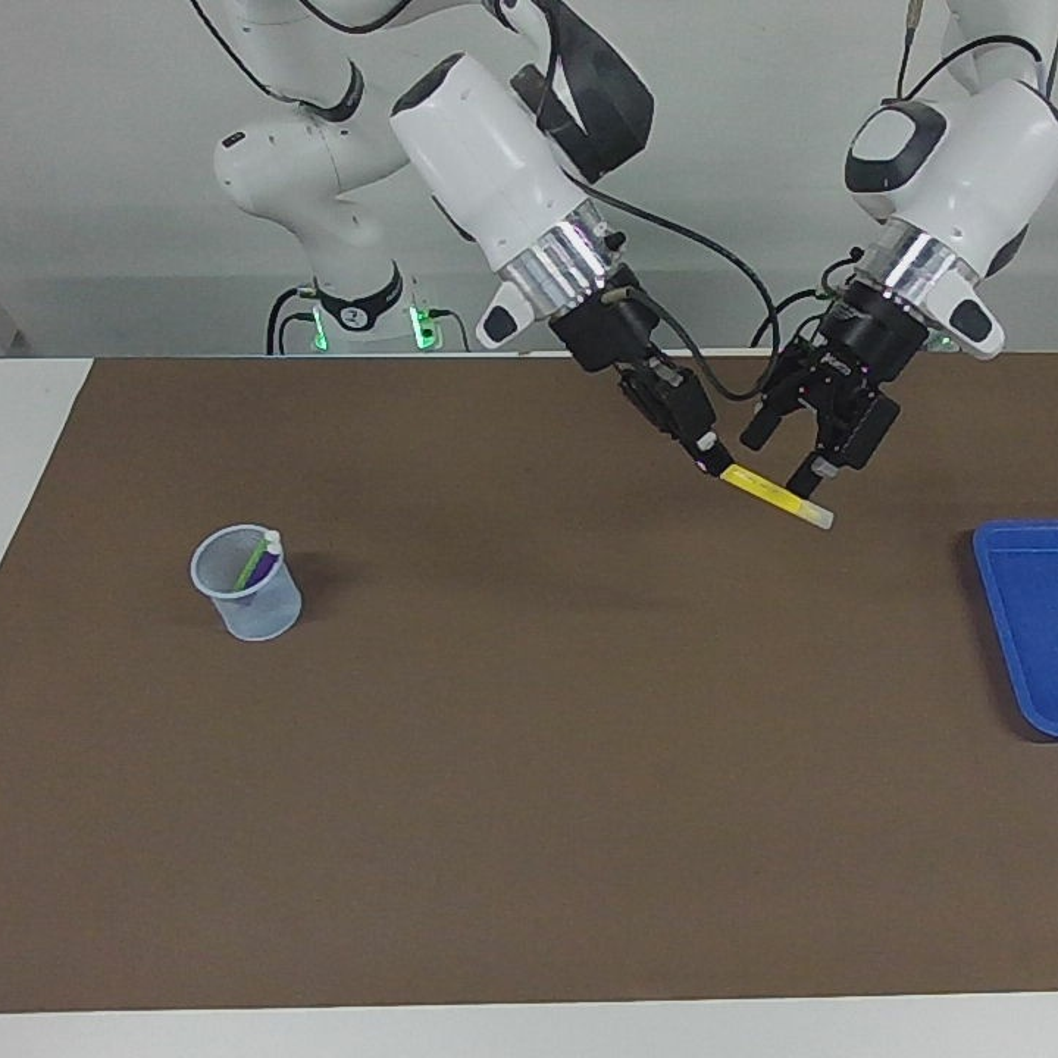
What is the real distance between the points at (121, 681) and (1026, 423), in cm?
111.1
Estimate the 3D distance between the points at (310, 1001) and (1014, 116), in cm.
90.2
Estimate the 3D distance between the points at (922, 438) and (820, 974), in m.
0.657
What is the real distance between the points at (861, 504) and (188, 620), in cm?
78.6
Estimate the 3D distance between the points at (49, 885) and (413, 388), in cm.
67.9
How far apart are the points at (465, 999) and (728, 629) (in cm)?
44.3
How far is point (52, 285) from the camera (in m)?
1.863
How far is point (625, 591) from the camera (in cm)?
102.1
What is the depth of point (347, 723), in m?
0.924
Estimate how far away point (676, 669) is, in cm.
96.9
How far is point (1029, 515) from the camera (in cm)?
106.2
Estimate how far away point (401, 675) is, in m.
0.960
